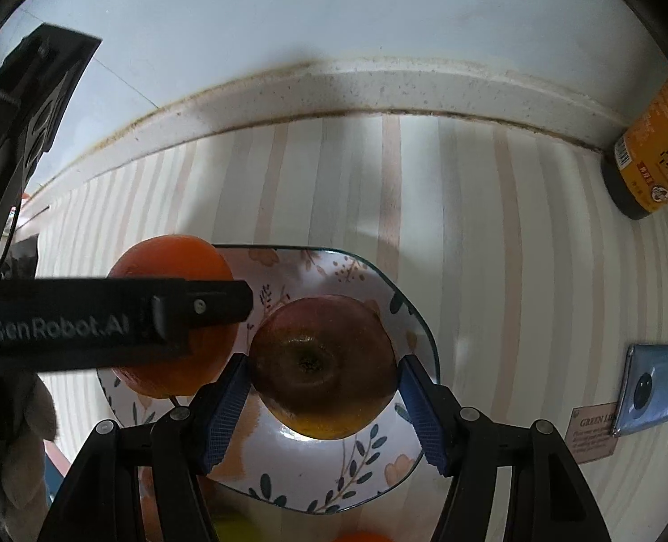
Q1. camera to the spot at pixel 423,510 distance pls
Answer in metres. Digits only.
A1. 0.13

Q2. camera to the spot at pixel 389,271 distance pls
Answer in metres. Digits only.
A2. 0.16

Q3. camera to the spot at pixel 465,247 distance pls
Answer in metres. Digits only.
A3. 0.15

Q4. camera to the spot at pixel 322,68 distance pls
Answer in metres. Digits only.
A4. 0.15

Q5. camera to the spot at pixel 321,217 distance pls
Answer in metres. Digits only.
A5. 0.18

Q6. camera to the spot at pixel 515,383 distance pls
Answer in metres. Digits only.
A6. 0.13

